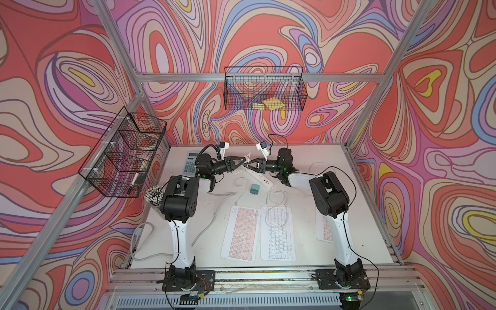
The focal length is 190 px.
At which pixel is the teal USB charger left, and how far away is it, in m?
(254, 189), 0.999 m
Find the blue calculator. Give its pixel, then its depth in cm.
(191, 156), 114.4 cm
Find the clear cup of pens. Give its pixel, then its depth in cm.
(154, 195), 78.6 cm
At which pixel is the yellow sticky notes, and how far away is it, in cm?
(272, 103), 93.3 cm
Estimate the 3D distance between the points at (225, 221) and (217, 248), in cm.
12.8
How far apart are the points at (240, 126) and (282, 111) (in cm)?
26.5
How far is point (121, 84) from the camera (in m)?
0.831
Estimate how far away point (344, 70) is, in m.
0.918
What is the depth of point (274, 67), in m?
0.909
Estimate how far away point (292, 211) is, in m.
0.935
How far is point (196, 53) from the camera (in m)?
0.855
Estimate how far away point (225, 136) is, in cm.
121.9
